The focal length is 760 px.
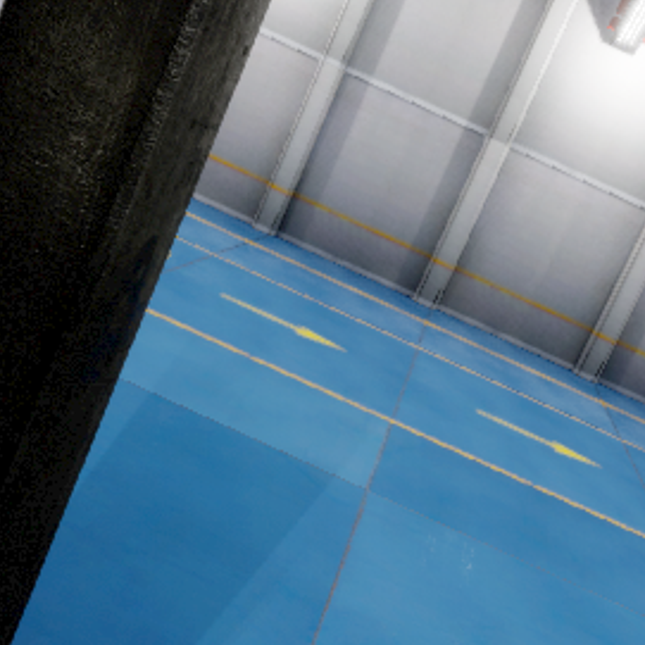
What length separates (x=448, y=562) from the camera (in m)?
7.23

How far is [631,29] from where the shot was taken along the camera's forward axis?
14.6 metres

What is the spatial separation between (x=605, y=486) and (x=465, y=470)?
8.92 ft

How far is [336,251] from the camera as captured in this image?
17.4 meters

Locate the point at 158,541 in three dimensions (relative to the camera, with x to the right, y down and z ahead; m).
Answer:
(-1.14, 1.58, 6.06)

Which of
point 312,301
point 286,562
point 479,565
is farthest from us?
point 312,301

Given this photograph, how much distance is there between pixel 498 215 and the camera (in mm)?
16459

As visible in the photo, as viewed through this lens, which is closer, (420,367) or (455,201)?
(420,367)

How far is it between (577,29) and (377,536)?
494 inches

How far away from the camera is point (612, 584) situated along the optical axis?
26.3 feet

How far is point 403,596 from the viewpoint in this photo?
6.49m

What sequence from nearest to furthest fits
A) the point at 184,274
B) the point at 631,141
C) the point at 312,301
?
the point at 184,274 < the point at 312,301 < the point at 631,141

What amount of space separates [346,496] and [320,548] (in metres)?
1.04

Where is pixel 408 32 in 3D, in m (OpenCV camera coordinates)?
(1.93, -6.35, 16.04)

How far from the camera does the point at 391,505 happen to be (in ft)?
25.8

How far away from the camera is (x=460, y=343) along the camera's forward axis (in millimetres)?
15070

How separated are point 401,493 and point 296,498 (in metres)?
1.37

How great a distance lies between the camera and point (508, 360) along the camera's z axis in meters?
15.3

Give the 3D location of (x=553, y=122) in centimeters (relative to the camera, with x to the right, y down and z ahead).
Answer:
(510, -438, 1577)

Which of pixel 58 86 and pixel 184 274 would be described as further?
pixel 184 274

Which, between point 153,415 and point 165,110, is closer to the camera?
point 165,110

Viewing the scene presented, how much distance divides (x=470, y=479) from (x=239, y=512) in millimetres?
3431

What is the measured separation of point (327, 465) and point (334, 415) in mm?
1318
